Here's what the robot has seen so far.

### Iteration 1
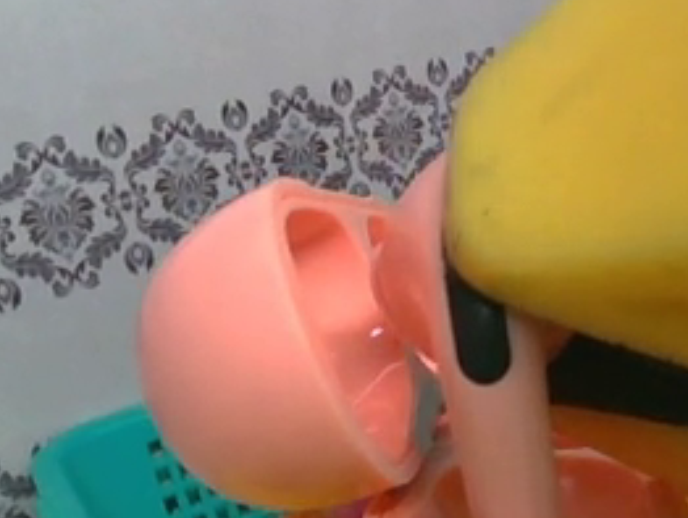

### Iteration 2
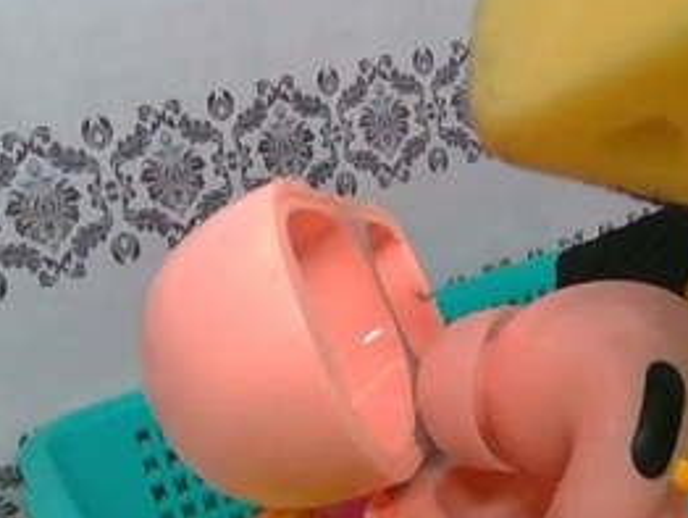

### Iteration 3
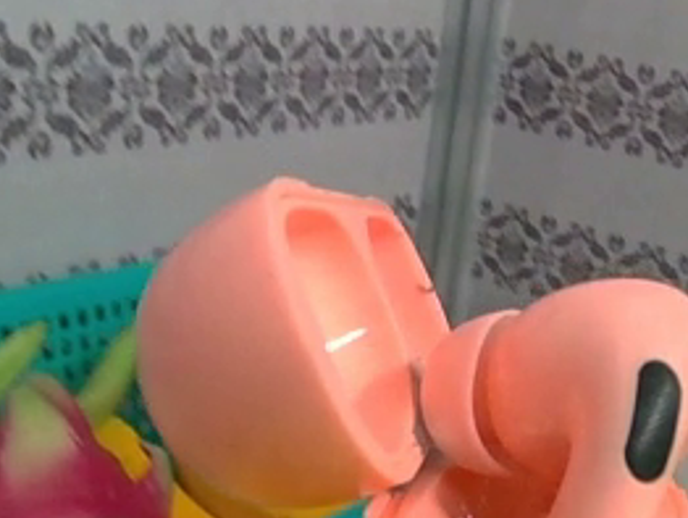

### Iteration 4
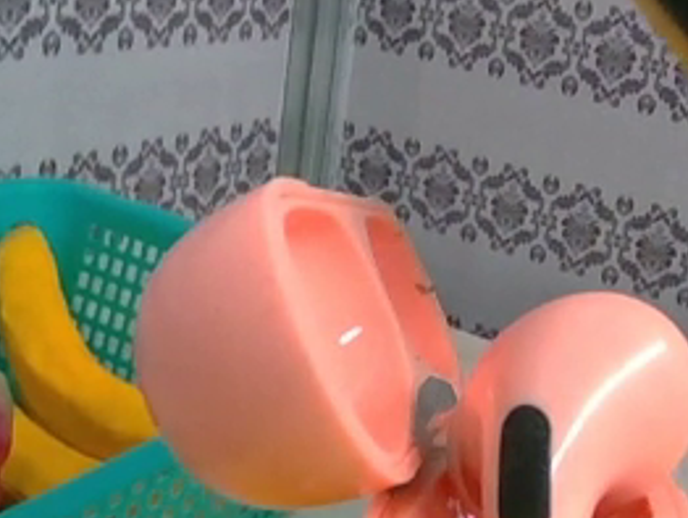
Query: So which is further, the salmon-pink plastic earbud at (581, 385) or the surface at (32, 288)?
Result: the surface at (32, 288)
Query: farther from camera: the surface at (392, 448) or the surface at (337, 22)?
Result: the surface at (337, 22)
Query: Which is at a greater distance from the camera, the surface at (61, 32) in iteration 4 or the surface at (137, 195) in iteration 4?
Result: the surface at (137, 195) in iteration 4
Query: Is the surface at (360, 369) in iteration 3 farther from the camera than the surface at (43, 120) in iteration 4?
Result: no
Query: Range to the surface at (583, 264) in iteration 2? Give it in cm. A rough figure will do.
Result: approximately 10 cm
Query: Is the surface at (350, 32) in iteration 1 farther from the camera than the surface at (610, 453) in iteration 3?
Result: yes
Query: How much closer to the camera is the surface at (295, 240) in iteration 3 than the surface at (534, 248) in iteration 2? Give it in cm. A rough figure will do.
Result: 56 cm
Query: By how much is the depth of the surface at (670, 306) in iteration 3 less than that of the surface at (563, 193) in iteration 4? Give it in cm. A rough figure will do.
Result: 69 cm
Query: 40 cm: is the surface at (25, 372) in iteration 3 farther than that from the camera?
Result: yes
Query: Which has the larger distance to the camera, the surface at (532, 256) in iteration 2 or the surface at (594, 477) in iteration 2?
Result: the surface at (532, 256) in iteration 2
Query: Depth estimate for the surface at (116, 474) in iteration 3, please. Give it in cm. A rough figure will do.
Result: approximately 42 cm
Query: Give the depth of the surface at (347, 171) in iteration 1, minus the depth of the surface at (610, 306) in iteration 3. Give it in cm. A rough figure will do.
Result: 48 cm
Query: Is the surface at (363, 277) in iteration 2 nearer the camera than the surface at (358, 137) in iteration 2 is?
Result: yes
